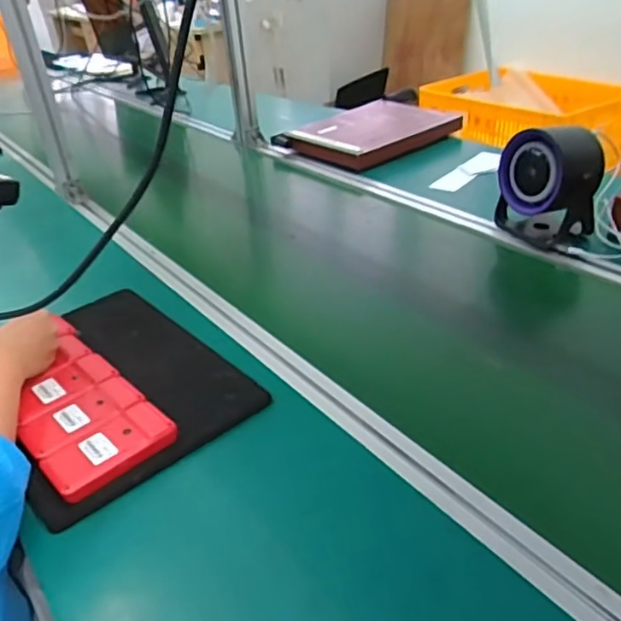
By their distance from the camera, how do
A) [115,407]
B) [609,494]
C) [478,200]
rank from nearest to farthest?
[115,407]
[609,494]
[478,200]

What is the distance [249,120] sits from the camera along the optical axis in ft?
4.999

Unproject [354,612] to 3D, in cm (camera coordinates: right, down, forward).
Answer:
(3.4, 23.5, 45.3)

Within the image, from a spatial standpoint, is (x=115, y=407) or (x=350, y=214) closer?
(x=115, y=407)

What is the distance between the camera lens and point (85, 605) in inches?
18.03

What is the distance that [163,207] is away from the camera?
2.296 meters

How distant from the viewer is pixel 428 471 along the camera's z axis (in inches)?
21.59

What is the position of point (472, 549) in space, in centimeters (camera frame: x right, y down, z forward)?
(13.2, 19.4, 47.8)

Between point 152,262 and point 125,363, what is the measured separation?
0.320 meters

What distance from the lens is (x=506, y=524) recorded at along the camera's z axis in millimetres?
498

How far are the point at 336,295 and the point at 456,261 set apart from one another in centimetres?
46.9

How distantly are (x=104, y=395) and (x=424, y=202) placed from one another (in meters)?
0.741

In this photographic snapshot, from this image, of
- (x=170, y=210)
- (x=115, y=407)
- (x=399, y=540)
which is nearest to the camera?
(x=399, y=540)

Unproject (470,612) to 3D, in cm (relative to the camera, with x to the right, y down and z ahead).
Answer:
(11.8, 22.3, 43.3)

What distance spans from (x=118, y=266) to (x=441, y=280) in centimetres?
63.0

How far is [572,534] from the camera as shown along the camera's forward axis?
0.827 meters

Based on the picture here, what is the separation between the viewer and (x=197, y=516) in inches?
21.17

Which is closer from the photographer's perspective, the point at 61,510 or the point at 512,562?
the point at 512,562

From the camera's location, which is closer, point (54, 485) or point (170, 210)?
point (54, 485)

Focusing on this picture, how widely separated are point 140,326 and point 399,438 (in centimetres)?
38.8

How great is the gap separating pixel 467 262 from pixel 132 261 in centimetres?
60.4

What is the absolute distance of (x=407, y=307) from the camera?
1.330 metres

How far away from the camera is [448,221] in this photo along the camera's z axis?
112.6cm
